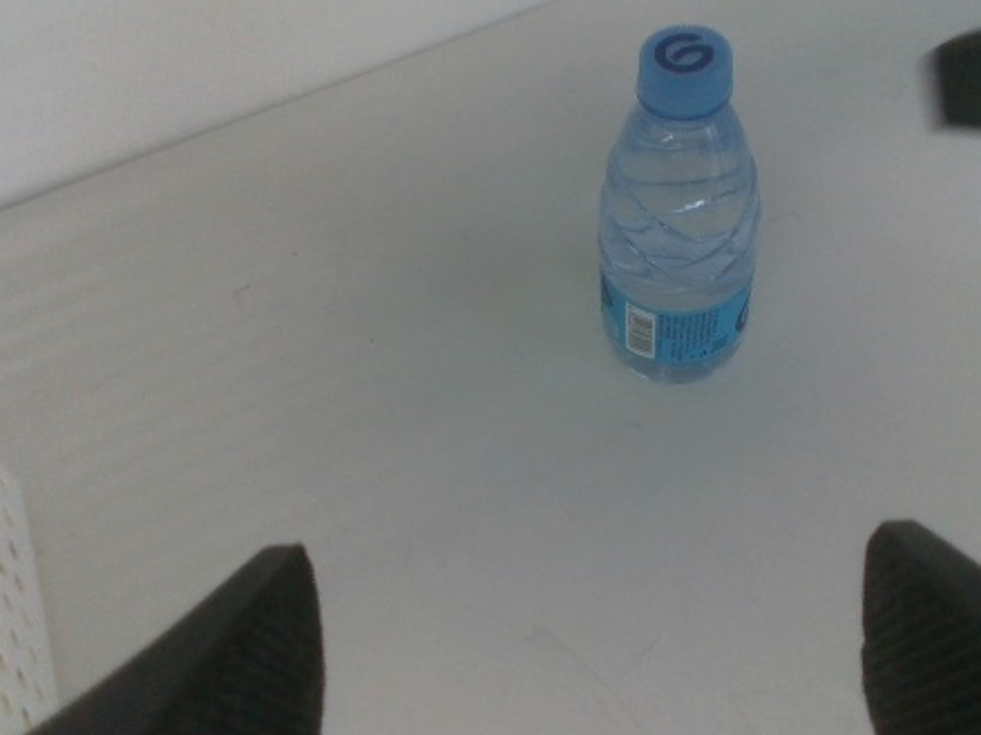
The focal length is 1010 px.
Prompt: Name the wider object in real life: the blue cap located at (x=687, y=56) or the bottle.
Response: bottle

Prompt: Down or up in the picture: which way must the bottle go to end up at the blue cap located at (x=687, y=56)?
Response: up

